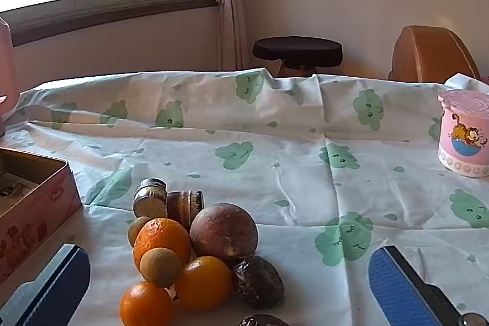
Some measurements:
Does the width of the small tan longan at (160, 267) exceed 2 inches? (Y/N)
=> N
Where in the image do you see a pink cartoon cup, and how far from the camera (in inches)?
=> (474, 131), 12.1 inches
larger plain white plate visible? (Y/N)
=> N
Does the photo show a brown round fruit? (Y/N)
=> Y
